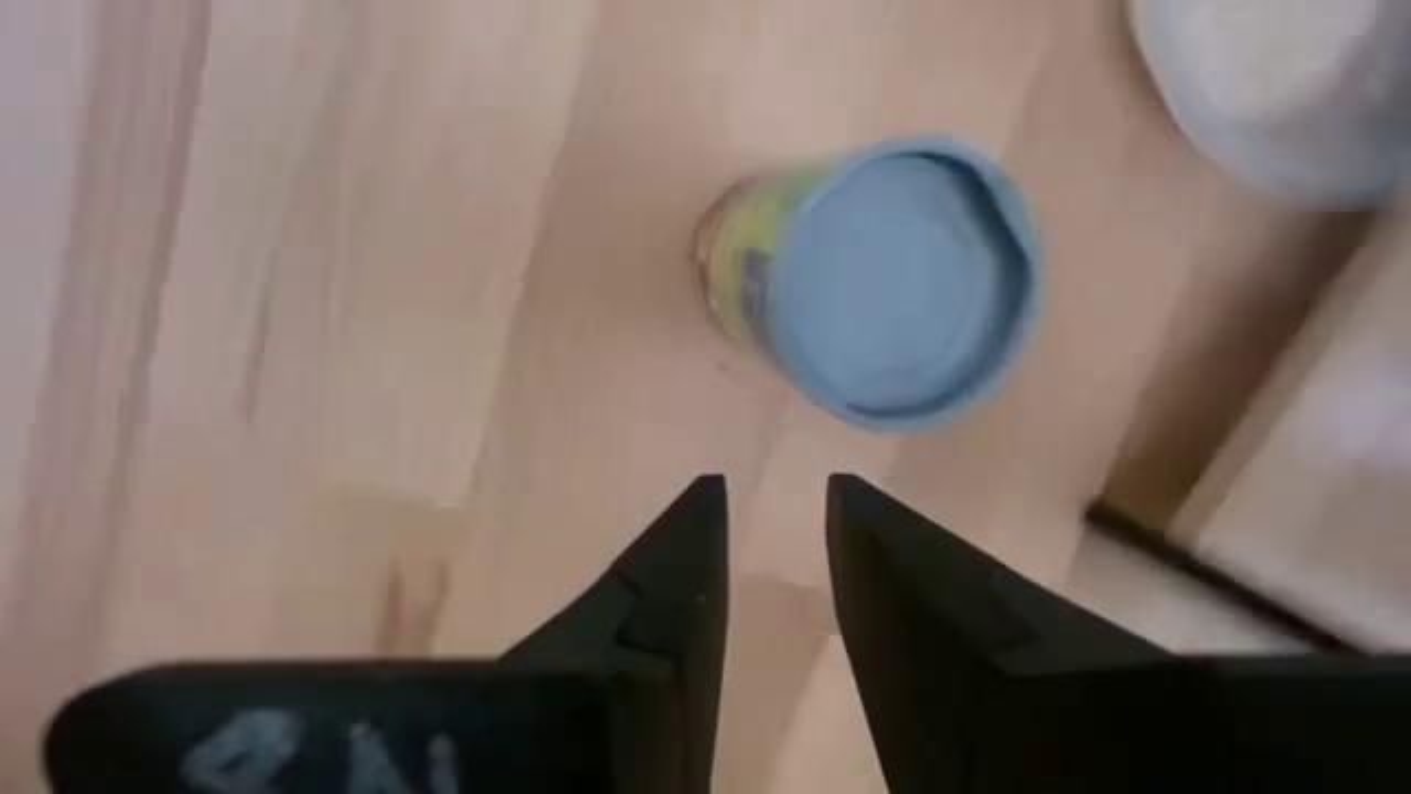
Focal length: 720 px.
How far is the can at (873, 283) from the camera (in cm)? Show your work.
Real span ≈ 6.2 cm
Endpoints: (842, 160), (912, 431)
Span in the image = √((912 - 842)² + (431 - 160)²) = 280 px
Distance from the camera = focal length · real span / span in the image = 720 · 6.2 / 280 = 15.9 cm
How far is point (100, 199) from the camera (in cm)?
18.8
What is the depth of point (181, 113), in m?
0.188
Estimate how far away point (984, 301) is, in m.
0.163
